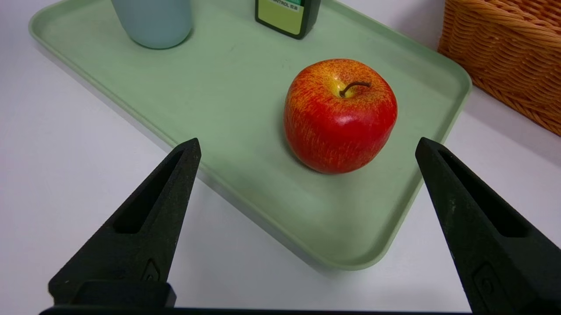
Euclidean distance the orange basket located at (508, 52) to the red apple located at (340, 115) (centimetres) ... 20
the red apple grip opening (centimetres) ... 7
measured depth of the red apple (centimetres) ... 17
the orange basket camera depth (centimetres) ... 26
